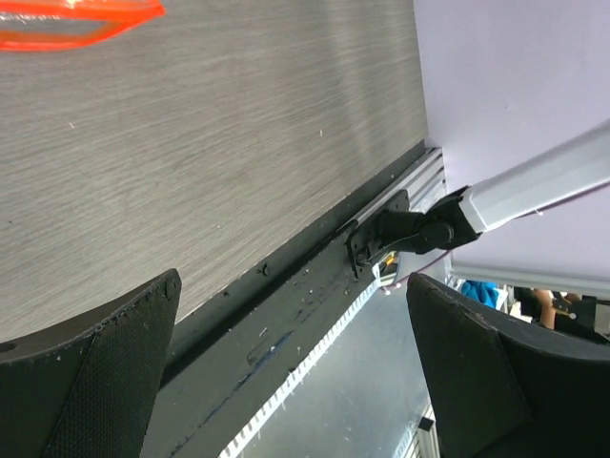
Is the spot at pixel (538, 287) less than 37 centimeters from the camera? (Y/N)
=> N.
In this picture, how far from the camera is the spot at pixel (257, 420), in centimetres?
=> Approximately 40 centimeters.
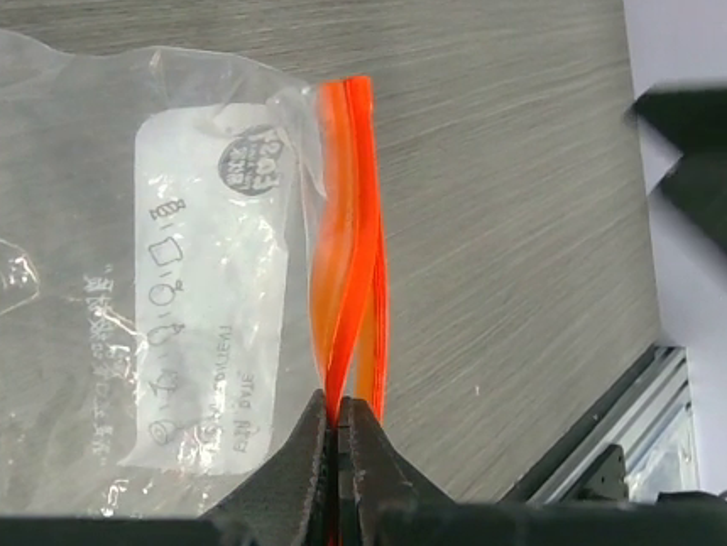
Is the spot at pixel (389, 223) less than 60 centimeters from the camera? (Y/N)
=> Y.
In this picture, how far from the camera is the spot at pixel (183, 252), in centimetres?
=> Approximately 31 centimeters.
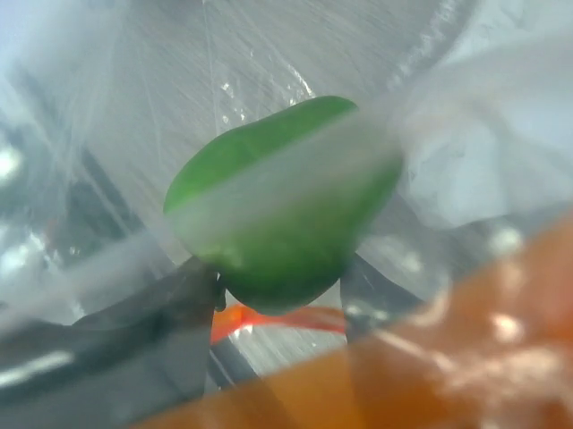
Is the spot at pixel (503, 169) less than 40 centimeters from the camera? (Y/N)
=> Y.
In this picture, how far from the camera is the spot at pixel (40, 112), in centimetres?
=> Approximately 40 centimeters.
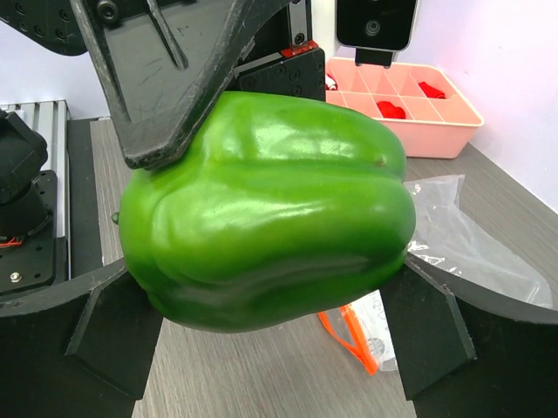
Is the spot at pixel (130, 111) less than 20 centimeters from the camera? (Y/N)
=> Y.
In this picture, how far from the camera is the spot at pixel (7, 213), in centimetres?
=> Approximately 38 centimeters.
